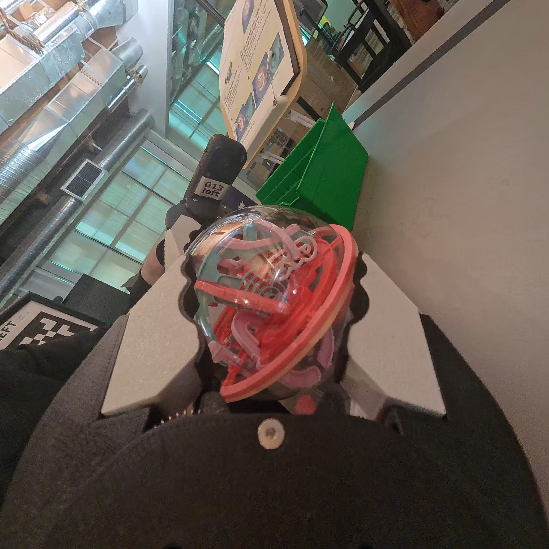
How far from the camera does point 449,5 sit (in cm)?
216.3

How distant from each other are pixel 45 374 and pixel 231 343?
0.398 metres

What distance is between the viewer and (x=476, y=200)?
19.1 cm

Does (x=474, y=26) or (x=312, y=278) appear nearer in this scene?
(x=312, y=278)

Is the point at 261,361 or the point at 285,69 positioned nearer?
the point at 261,361

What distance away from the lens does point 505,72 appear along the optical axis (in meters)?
0.239

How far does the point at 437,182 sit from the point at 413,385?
0.823ft

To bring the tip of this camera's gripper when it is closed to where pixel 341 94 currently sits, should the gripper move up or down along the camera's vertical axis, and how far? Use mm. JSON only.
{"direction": "up", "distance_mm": 2643}

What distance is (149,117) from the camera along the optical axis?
4.524 meters

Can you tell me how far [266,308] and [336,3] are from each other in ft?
15.101

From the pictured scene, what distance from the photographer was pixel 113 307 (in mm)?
3426

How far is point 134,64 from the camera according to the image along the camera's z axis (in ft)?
11.180

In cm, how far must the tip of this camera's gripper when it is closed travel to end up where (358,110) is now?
63.1

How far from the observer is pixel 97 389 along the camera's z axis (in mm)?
61

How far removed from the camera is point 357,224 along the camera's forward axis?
0.322m

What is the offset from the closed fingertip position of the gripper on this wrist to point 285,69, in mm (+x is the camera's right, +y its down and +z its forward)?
(19, -356, 265)

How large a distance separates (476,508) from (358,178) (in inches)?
15.31

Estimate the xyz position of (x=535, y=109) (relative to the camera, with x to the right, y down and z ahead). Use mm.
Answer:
(215, -135, 189)

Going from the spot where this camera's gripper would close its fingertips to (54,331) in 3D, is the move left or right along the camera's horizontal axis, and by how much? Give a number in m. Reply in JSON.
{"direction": "left", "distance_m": 0.722}

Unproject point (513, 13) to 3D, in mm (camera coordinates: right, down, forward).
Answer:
(289, -316, 278)

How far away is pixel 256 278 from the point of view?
0.139 meters

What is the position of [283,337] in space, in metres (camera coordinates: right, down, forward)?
(0.005, 0.033, 0.121)

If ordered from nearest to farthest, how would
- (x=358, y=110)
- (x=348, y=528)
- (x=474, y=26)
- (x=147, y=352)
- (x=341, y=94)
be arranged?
(x=348, y=528)
(x=147, y=352)
(x=474, y=26)
(x=358, y=110)
(x=341, y=94)

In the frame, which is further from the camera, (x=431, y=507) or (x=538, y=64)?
(x=538, y=64)

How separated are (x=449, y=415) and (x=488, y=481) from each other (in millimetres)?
13

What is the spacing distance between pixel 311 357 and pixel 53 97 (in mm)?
4440

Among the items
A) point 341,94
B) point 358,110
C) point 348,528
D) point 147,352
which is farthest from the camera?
point 341,94
